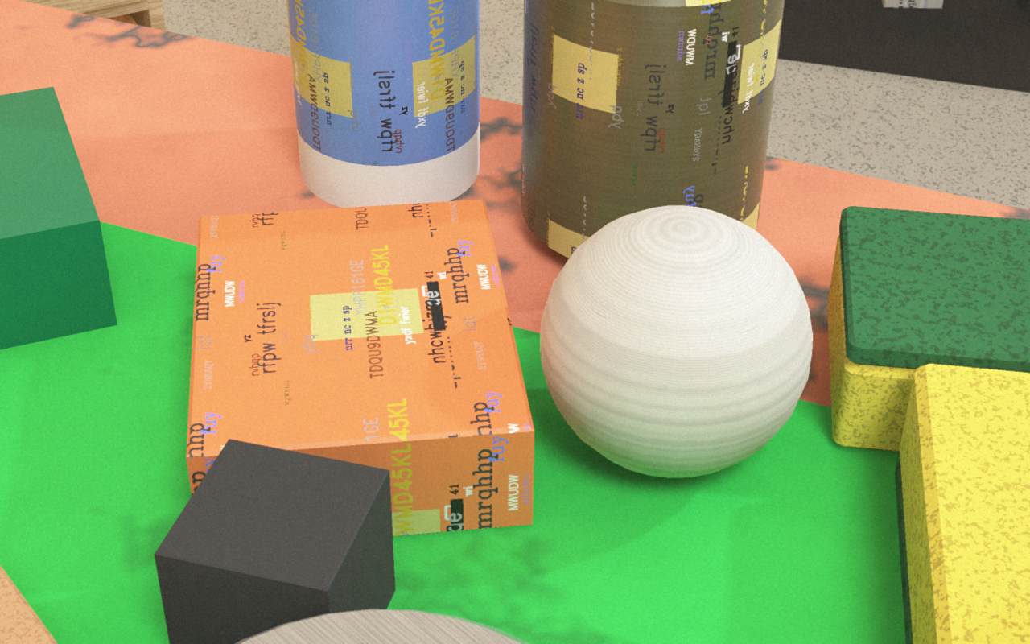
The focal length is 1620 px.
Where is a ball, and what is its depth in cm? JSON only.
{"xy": [676, 341], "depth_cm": 31.2}
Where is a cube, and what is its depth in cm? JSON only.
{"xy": [275, 544], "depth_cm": 28.5}
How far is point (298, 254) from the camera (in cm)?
36.8
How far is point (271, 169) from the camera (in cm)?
45.3
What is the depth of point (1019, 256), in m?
0.364
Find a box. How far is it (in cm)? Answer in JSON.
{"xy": [367, 354], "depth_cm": 33.8}
